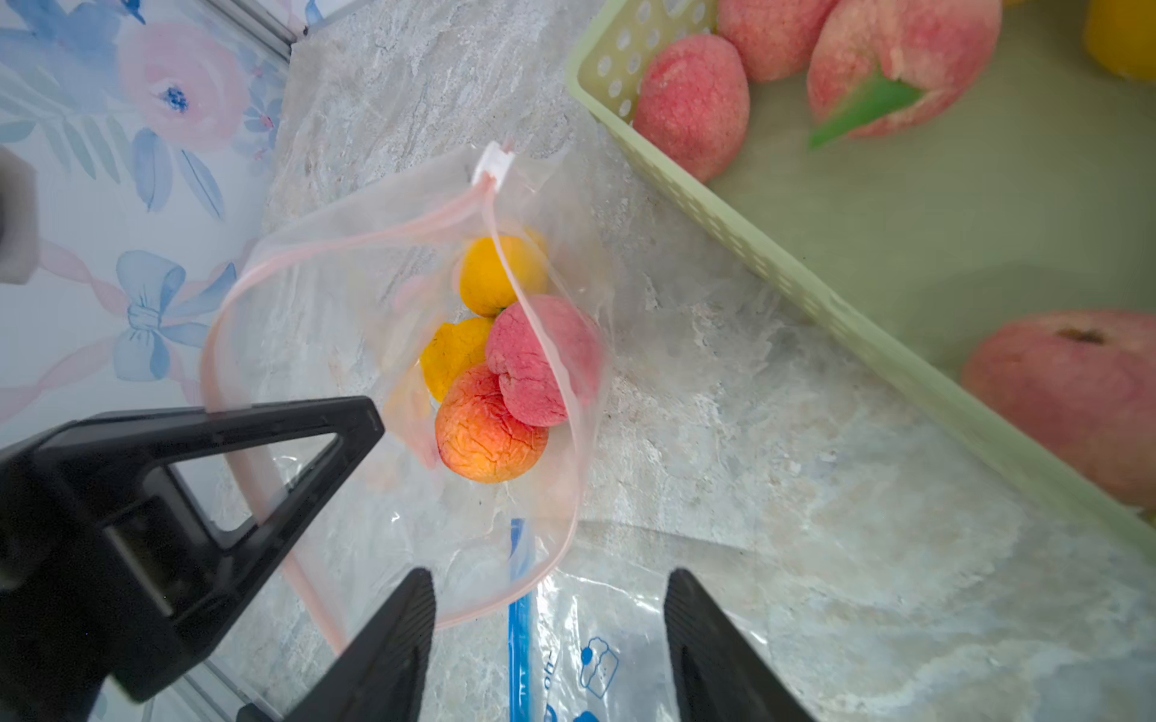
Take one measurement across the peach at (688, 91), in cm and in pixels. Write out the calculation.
Physical size ≈ 6.3 cm
Edge pixels: (652, 62), (745, 137)
Size in the image = √((745 - 652)² + (137 - 62)²) = 119 px
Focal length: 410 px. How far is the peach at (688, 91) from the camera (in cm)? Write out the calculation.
Distance = focal length × physical size / size in the image = 410 × 6.3 / 119 = 21.7 cm
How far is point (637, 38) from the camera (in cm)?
21.8
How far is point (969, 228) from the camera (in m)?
0.194
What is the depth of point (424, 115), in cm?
39.3
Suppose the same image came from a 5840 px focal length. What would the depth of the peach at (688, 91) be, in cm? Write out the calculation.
Distance = focal length × physical size / size in the image = 5840 × 6.3 / 119 = 309.2 cm
